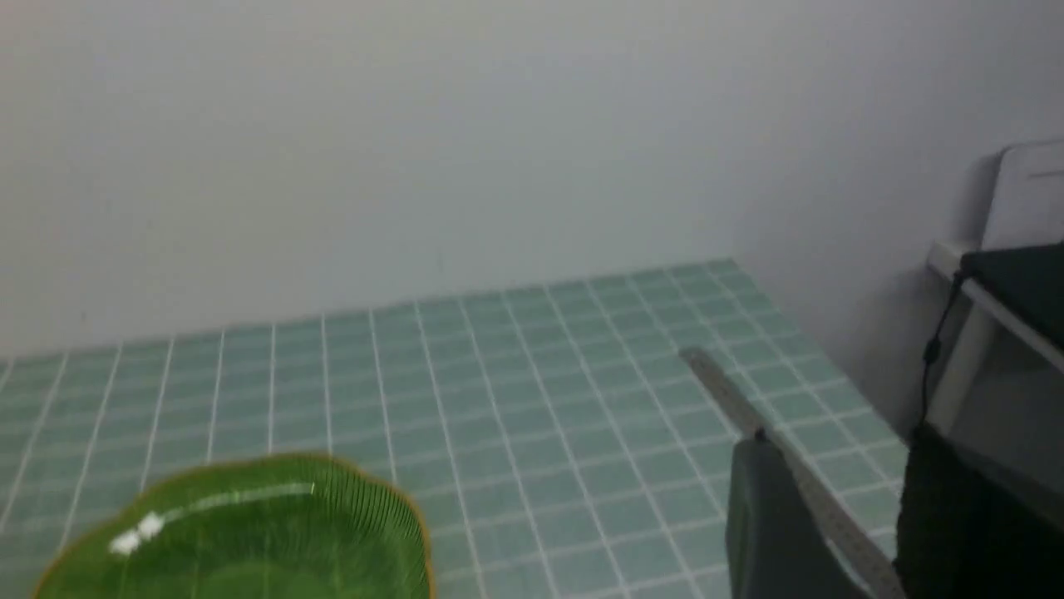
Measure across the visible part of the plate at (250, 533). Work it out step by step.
Real span ≈ 21.3 cm
Edge pixels: (100, 525), (425, 525)
Span in pixels = 425 - 100 = 325 px
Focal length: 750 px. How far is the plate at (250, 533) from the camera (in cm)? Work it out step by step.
Depth = focal length * real span / span in pixels = 750 * 21.3 / 325 = 49.2 cm
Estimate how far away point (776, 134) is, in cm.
75.2
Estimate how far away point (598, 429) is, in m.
0.617
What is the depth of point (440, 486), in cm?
57.0
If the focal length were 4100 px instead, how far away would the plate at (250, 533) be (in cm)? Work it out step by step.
Depth = focal length * real span / span in pixels = 4100 * 21.3 / 325 = 268.7 cm
